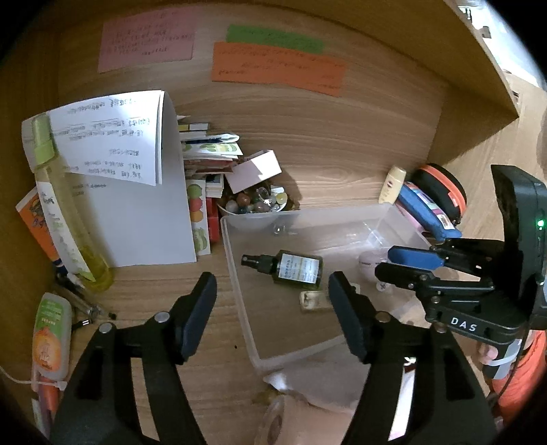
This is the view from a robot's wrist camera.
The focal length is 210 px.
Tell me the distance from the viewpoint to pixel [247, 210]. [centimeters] Estimated at 27.7 centimeters.
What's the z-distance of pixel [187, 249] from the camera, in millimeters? Its depth is about 246 millimeters.
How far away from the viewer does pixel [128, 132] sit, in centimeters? It's 11.1 centimeters away.
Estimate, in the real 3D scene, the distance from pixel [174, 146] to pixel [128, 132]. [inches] About 2.0 inches apart.
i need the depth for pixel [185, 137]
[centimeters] It's 21.9 centimeters away.
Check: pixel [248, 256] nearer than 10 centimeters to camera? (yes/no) No
